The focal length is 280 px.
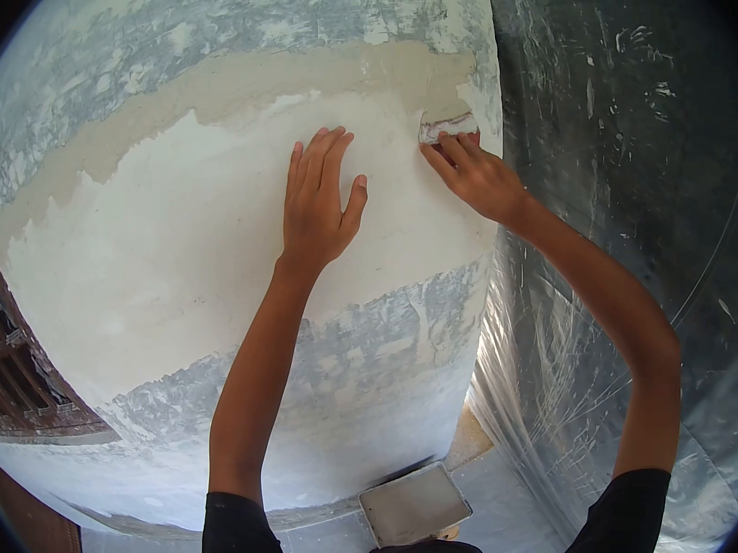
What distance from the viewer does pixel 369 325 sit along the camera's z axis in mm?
464

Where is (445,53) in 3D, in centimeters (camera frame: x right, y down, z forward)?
(10.2, -30.5, 28.6)

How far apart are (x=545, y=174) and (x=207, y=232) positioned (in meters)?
0.498

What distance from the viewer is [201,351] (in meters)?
0.370

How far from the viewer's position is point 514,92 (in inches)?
13.27

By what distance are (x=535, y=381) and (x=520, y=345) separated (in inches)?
5.08

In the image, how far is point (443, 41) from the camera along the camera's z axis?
276 millimetres

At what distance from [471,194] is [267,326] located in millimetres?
275

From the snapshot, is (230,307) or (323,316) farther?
(323,316)

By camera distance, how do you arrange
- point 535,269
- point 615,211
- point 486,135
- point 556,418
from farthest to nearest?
point 556,418
point 535,269
point 486,135
point 615,211

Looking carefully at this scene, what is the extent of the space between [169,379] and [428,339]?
487 millimetres

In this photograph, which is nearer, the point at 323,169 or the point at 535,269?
the point at 323,169

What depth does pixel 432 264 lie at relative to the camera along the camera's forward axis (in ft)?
1.477

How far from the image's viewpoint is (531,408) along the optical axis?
28.63 inches

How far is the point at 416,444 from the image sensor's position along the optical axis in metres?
0.798

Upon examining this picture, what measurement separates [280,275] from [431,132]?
0.875ft

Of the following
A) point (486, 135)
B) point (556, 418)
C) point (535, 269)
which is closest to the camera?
point (486, 135)

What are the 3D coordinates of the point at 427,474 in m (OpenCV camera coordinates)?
(0.222, 0.762, 0.877)

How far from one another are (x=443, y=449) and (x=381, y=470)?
260 mm

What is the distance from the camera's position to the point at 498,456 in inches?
48.70

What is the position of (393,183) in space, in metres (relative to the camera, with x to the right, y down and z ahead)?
(0.032, -0.125, 0.364)

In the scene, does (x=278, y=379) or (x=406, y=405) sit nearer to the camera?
(x=278, y=379)

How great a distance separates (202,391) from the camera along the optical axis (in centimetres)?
40.4
